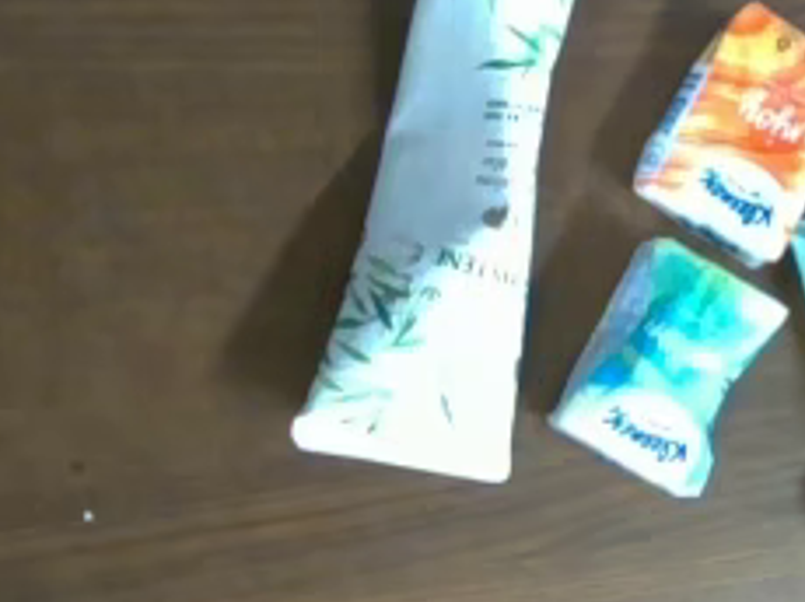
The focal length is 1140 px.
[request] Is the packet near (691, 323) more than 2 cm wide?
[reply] yes
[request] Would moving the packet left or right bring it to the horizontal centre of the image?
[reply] left
